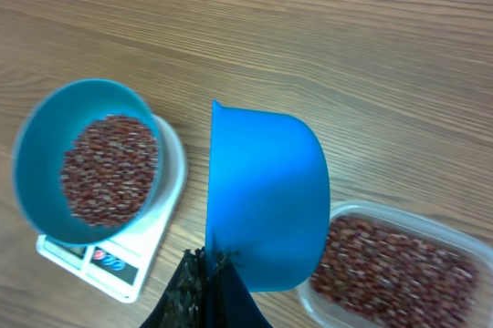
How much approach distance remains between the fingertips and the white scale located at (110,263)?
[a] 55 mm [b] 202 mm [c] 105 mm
b
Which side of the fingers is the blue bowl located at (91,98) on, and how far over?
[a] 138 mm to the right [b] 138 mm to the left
b
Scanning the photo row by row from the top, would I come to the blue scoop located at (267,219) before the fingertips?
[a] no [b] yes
b
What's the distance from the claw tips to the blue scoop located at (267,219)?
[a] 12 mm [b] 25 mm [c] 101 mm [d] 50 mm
b
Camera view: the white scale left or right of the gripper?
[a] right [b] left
b
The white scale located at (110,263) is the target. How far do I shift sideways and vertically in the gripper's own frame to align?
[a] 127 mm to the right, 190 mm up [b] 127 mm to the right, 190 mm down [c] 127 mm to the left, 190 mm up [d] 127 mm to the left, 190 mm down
d
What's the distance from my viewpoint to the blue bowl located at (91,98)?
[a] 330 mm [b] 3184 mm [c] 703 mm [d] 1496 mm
a
